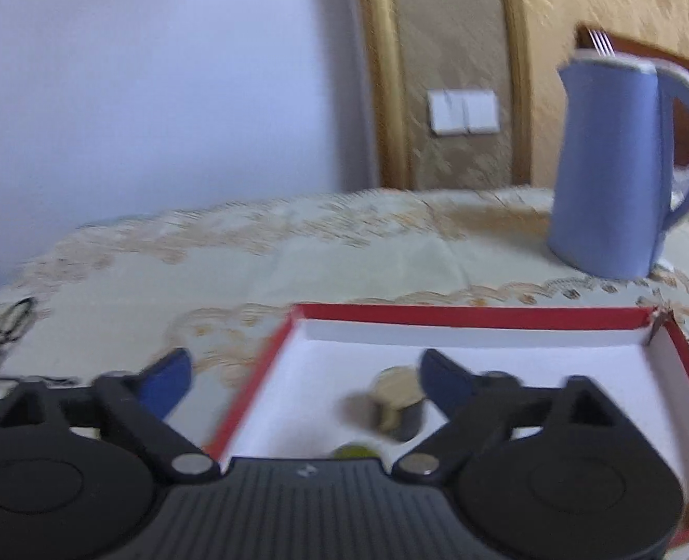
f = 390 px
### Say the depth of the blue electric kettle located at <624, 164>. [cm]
It's roughly 29.5 centimetres from the lens.

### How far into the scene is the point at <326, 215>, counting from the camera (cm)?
Looks like 55.3 centimetres.

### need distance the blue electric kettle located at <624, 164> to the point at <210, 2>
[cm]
Approximately 84.8 centimetres.

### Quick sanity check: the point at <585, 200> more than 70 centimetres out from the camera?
no

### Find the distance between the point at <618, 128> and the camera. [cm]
I'd estimate 28.5 centimetres.

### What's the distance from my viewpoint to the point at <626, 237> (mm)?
Looks like 322 millimetres.

